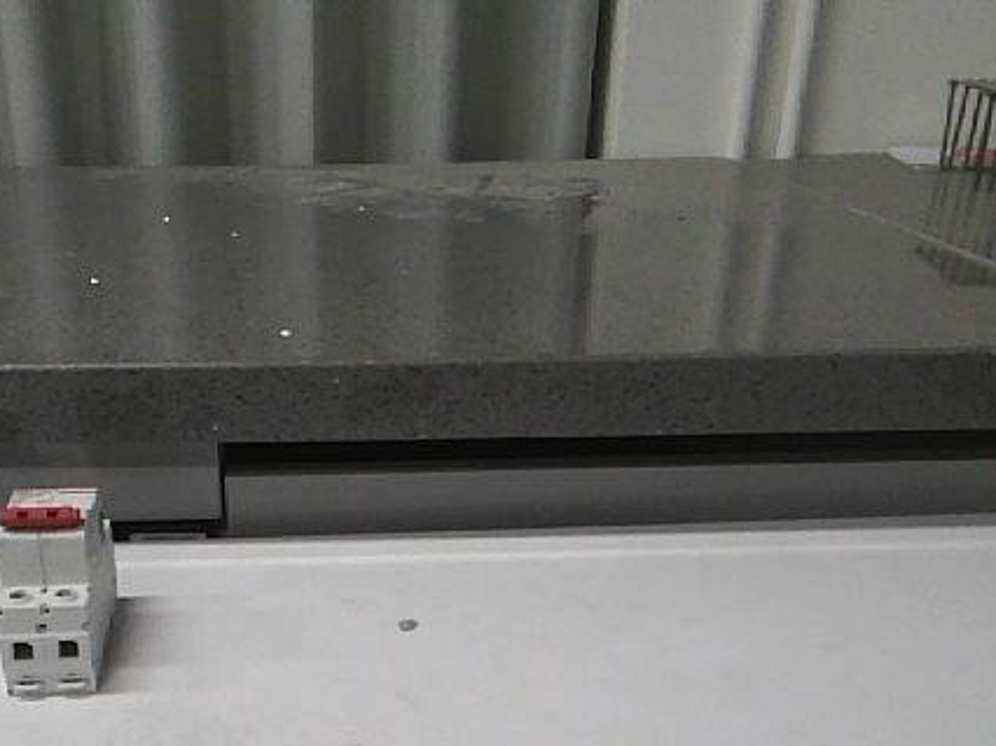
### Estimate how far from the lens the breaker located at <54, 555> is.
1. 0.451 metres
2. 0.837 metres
1. 0.451 metres

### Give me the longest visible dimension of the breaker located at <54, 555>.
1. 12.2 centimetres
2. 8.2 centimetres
2. 8.2 centimetres

